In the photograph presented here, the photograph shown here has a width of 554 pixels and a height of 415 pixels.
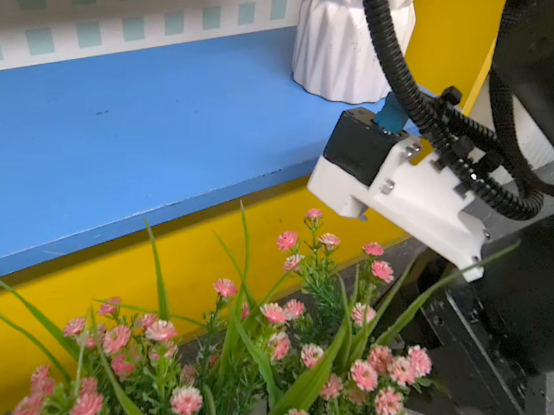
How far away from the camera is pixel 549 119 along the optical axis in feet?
0.443

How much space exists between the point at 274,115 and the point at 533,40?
0.678ft

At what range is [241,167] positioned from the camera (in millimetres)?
267

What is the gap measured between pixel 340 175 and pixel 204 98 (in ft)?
0.512

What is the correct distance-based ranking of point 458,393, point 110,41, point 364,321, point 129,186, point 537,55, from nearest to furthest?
point 537,55
point 364,321
point 458,393
point 129,186
point 110,41

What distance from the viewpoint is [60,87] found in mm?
309

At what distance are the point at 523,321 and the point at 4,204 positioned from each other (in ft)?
0.827

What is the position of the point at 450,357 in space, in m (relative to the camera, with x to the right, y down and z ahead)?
(0.071, 0.058, 0.187)

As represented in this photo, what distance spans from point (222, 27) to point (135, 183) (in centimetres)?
46.5

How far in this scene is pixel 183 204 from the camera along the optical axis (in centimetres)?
24.0

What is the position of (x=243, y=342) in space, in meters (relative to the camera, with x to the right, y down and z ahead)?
(-0.013, 0.047, 0.159)

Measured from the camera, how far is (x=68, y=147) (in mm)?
259

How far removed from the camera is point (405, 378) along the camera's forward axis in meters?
0.169

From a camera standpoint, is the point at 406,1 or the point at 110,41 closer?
the point at 406,1

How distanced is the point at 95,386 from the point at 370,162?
14.5 cm

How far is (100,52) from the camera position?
0.545 metres

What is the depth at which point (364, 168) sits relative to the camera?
207 millimetres

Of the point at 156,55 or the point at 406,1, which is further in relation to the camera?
the point at 156,55

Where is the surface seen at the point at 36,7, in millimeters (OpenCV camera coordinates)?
(-286, -222, 471)

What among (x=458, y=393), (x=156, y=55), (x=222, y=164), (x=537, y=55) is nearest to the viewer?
(x=537, y=55)

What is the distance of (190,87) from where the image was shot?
336mm

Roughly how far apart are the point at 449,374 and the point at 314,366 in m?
0.071

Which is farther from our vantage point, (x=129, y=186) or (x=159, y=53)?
(x=159, y=53)
